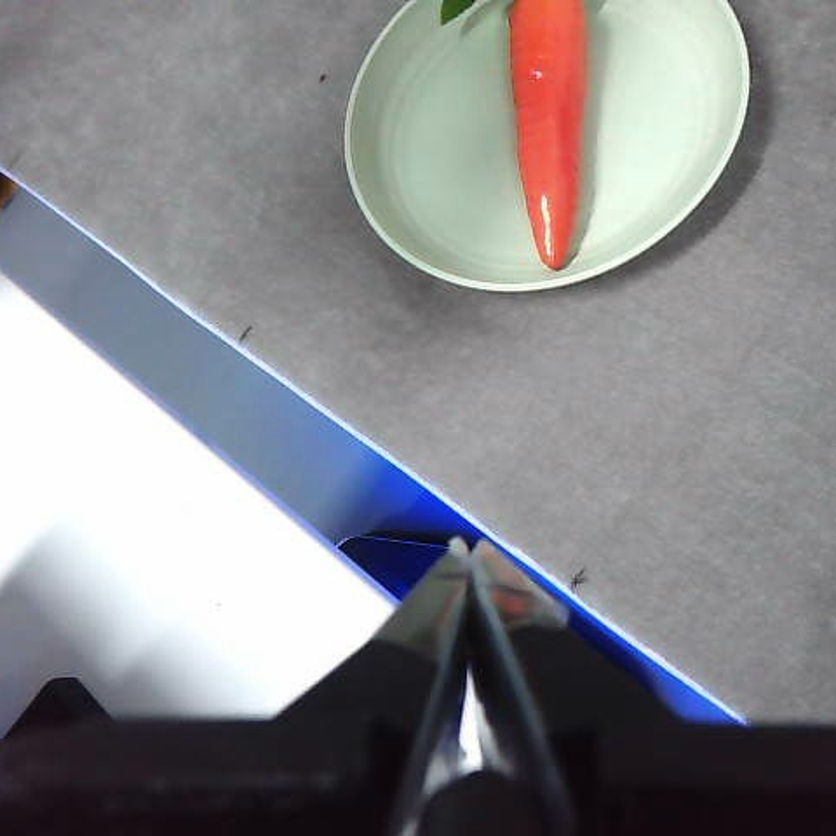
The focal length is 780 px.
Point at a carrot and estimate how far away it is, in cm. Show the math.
Pixel: (546, 26)
Edge pixels: (518, 134), (582, 134)
Size in pixels = 582 - 518 = 64 px
Physical size ≈ 3.1 cm
Depth = focal length × physical size / size in pixels = 780 × 3.1 / 64 = 37.8 cm
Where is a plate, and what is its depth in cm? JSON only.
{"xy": [429, 117], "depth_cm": 42.5}
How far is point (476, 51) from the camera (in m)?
0.428
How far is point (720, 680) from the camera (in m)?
0.316
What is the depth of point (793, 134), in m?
0.369
